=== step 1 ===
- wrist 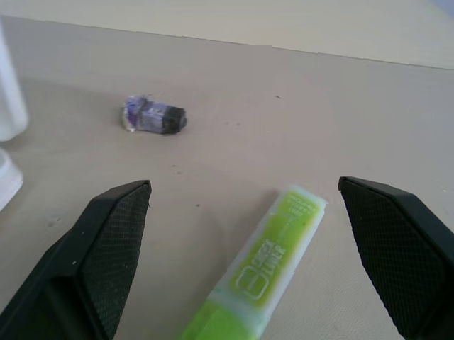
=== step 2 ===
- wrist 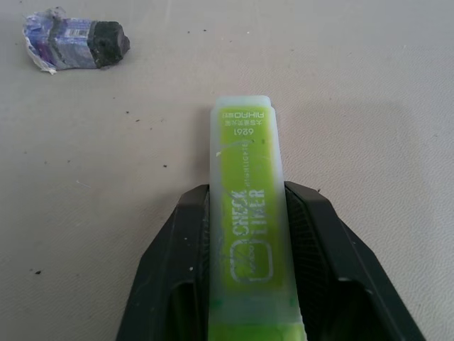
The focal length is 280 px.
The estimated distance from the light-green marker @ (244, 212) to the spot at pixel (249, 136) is 0.028 m.
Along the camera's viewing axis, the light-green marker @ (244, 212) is 0.083 m out.
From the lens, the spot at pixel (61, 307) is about 0.085 m away.
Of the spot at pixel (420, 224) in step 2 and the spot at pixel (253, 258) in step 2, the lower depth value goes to the spot at pixel (253, 258) in step 2.
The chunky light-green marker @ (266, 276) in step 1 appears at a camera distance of 0.117 m.
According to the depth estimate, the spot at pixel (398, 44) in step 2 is 0.146 m from the camera.
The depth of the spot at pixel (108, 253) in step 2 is 0.094 m.
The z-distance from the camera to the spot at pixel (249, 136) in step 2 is 0.097 m.
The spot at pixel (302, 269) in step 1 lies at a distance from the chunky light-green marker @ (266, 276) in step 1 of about 0.027 m.
